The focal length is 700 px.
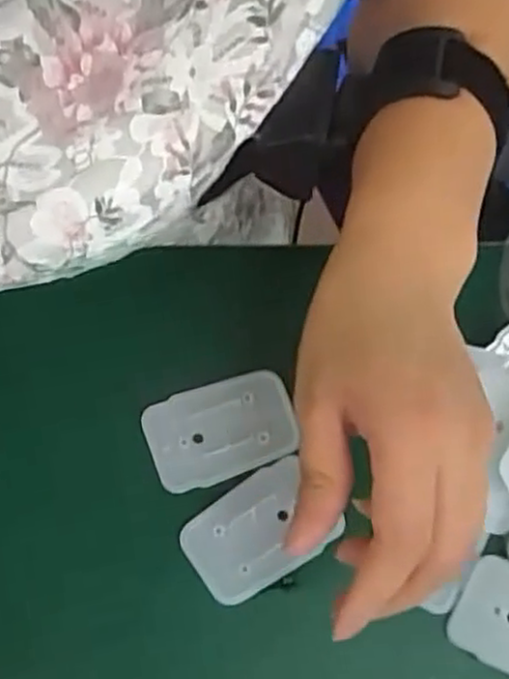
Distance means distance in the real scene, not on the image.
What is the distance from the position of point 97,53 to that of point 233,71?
0.04 m

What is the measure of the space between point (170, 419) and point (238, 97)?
0.16 m

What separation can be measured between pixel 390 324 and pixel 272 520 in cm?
11.8

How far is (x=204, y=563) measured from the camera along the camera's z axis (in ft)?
1.00

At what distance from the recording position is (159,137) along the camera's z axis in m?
0.22

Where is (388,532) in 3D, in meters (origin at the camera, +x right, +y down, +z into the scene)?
(0.043, 0.062, 0.224)

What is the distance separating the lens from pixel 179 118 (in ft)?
0.71

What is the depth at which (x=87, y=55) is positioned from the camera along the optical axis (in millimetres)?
188

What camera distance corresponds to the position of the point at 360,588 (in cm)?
22.9

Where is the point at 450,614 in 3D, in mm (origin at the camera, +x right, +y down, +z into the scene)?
(87, 123, 309)

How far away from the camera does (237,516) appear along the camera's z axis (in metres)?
0.32

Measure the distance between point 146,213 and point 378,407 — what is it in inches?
3.83

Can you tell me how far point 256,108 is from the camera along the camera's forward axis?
0.738ft

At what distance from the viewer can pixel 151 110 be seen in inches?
8.37

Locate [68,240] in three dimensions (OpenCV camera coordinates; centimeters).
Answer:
(-6.0, -3.1, 22.9)

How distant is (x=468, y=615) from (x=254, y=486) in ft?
0.36

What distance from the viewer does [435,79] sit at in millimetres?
302

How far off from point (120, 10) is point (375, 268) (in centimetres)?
11.6
